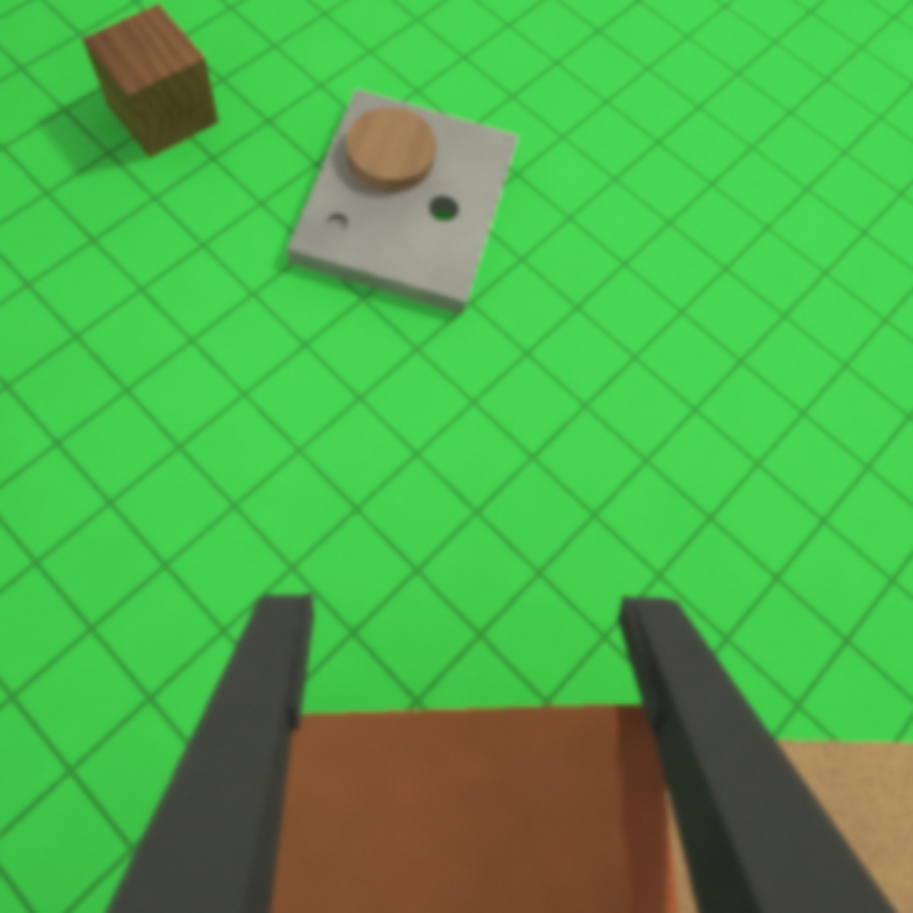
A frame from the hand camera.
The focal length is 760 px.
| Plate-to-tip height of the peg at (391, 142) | 0.3 inches |
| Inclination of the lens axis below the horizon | 69 deg |
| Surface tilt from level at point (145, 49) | 0 deg |
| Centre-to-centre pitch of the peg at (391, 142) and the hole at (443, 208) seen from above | 1.3 inches |
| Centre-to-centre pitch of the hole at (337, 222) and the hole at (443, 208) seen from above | 1.7 inches |
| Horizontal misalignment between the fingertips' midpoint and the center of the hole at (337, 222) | 6.7 inches |
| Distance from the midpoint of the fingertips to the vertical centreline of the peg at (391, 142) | 8.0 inches |
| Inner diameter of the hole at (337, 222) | 0.3 inches |
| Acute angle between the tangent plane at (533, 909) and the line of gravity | 26 deg |
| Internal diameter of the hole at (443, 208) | 0.5 inches |
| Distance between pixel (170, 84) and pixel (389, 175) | 3.6 inches |
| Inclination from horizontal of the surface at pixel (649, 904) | 26 deg |
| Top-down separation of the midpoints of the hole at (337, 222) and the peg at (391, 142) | 1.6 inches |
